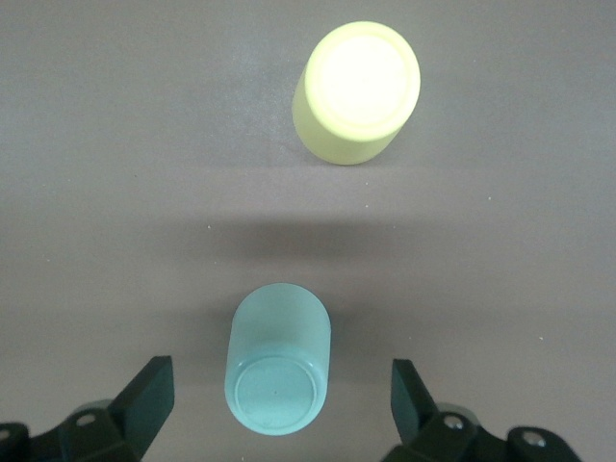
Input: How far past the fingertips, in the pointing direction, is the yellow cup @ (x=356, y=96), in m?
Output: 0.030 m or so.
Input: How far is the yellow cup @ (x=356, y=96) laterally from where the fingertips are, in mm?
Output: Just about 33 mm to the right.
